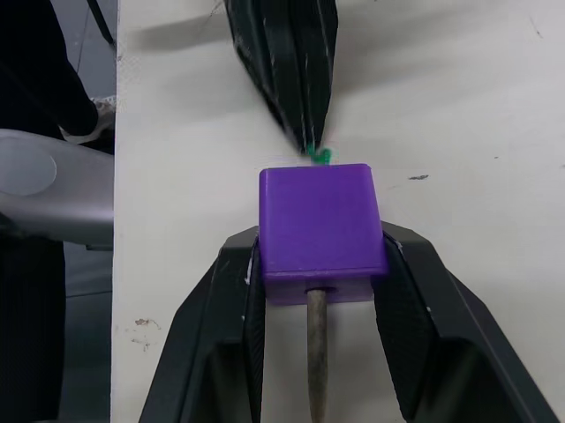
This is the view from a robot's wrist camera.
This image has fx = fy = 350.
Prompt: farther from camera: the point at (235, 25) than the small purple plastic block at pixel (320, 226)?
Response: Yes

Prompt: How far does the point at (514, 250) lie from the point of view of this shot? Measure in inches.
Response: 3.9

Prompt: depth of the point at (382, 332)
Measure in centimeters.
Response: 8.1

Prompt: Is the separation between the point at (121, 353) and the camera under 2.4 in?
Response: No

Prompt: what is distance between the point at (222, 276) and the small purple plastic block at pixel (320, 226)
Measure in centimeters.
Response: 2.7

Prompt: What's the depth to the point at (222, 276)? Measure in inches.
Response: 2.7

